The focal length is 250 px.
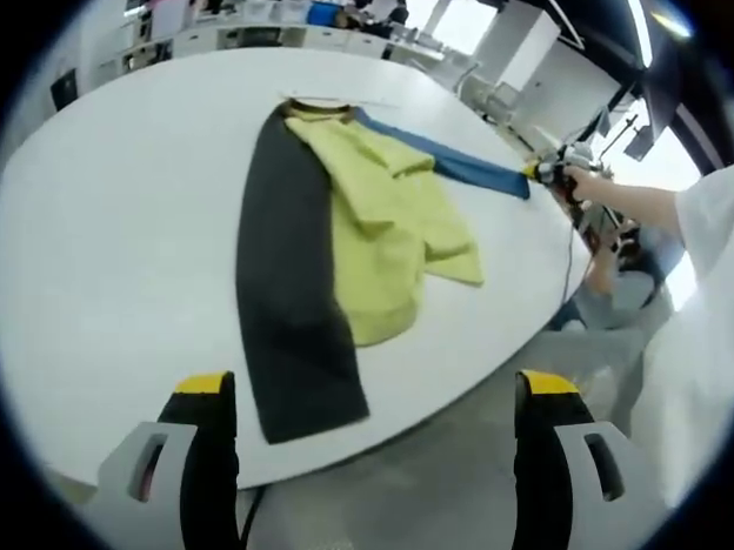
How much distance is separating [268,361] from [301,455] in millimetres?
83

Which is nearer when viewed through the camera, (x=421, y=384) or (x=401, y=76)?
(x=421, y=384)

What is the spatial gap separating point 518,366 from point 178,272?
0.402m

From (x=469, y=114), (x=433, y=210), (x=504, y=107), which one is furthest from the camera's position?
(x=504, y=107)

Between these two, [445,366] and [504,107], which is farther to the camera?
[504,107]

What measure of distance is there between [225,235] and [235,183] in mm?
80

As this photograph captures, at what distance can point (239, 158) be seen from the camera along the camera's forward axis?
11.10 inches

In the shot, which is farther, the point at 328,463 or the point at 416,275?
the point at 416,275

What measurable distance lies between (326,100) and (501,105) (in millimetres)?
3408

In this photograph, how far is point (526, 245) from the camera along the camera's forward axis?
0.389 meters

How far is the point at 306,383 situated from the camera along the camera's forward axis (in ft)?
0.605

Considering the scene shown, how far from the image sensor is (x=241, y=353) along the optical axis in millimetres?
181

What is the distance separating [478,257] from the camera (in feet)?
1.043

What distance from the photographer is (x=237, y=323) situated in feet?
0.626

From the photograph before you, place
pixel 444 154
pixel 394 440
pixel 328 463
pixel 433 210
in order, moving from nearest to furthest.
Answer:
pixel 328 463 → pixel 394 440 → pixel 433 210 → pixel 444 154

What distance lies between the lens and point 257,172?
270 mm

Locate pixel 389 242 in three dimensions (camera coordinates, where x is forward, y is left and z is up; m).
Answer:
(0.251, -0.023, 0.033)

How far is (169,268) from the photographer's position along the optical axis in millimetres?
188

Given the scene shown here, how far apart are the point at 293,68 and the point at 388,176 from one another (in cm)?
55.7

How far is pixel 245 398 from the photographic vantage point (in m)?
0.164

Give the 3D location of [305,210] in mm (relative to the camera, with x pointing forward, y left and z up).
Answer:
(253, 66, 68)

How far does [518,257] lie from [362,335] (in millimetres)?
301

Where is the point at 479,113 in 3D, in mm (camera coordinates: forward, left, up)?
(2782, -1611, 2331)
